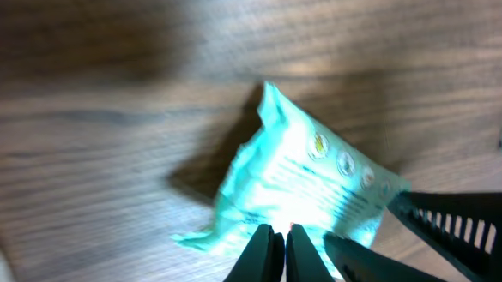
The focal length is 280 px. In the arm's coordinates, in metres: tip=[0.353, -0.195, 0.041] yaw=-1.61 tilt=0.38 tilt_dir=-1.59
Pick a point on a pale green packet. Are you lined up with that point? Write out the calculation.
Pale green packet: pixel (304, 181)
Spot straight below the gripper: (251, 197)
Error right in the image ≈ 0.024 m
Error up in the image ≈ 0.002 m
Image right, in the arm's axes = (cos(yaw), sin(yaw)) = (cos(-1.61), sin(-1.61)) = (-0.039, -0.999)
Image up, in the arm's axes = (-sin(yaw), cos(yaw)) = (0.999, -0.039)
Move = error right · image right + error up · image up = 0.024 · (-0.039, -0.999) + 0.002 · (0.999, -0.039) = (0.001, -0.024) m
Target = tip + move = (0.353, -0.195) + (0.001, -0.024) = (0.354, -0.219) m
Distance to move = √(0.001² + (-0.024)²) = 0.024 m
Lined up (within 0.02 m)? 0.024 ≥ 0.02, so no
